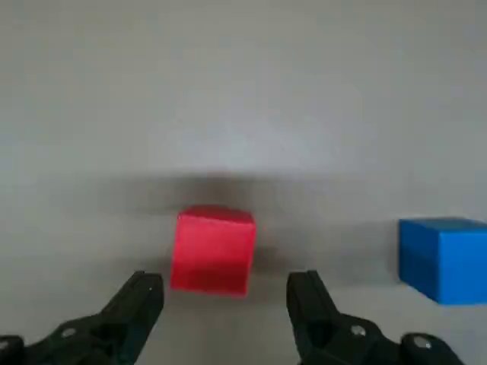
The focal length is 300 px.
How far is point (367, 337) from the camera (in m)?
0.090
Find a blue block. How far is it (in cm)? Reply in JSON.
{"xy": [444, 258], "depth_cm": 19.0}
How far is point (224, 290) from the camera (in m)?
0.183
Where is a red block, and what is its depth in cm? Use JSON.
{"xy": [214, 251], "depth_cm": 18.2}
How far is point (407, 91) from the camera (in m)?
0.231
